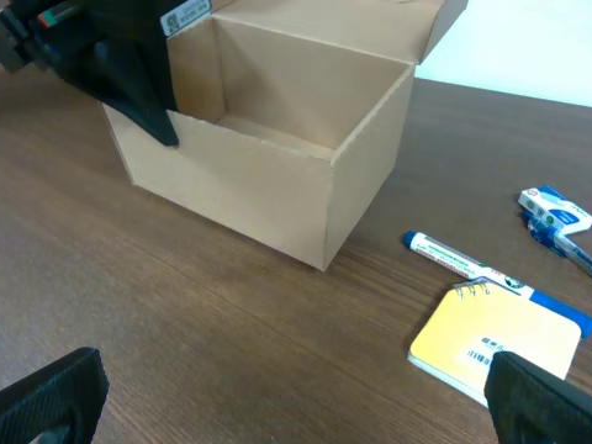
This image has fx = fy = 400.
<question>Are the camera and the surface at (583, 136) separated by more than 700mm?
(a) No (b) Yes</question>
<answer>a</answer>
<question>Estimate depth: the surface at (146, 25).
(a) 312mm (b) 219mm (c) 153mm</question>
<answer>b</answer>
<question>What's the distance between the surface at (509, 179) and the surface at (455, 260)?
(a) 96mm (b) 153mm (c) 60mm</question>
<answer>b</answer>
